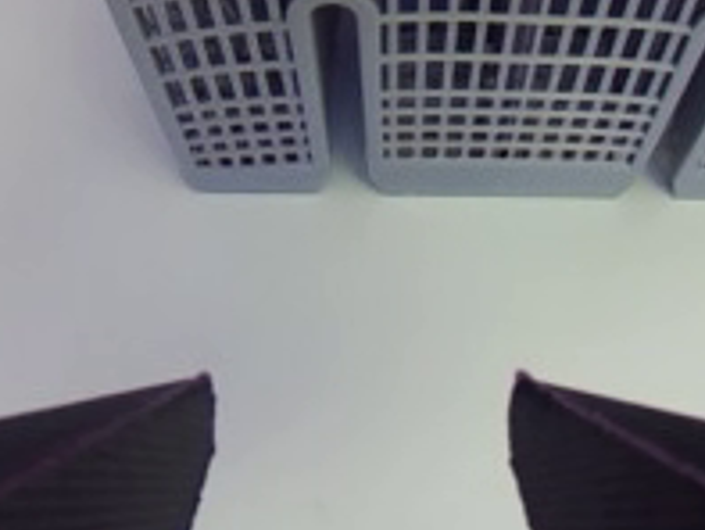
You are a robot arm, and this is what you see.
distance the surface at (91, 73) to the surface at (177, 528) (centimetres)	22.3
the surface at (434, 510)/the surface at (209, 209) farther from lens	surface at (209, 209)
the surface at (91, 73) distance from viewpoint (centimetres)	29.2
